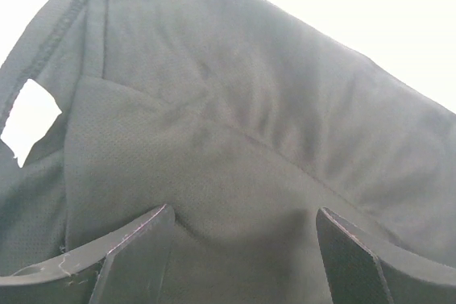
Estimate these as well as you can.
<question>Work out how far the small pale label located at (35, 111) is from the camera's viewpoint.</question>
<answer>Somewhere near 0.138 metres.</answer>
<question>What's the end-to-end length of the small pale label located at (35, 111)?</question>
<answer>That's around 0.029 metres.</answer>
